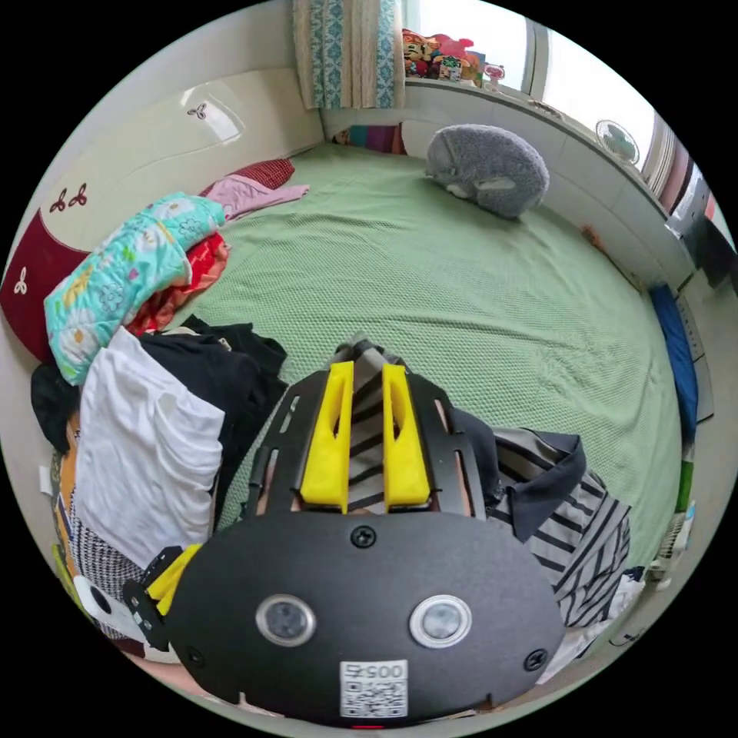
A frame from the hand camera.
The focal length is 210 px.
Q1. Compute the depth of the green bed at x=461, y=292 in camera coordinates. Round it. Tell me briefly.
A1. The depth is 34 cm.

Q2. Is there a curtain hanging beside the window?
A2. Yes, there is.

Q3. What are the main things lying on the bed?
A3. Folded and loose clothes, a floral quilt, and a fuzzy grey cushion

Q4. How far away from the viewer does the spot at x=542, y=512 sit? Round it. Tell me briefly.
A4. It's 20 cm away.

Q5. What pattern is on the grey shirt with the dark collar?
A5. Black stripes

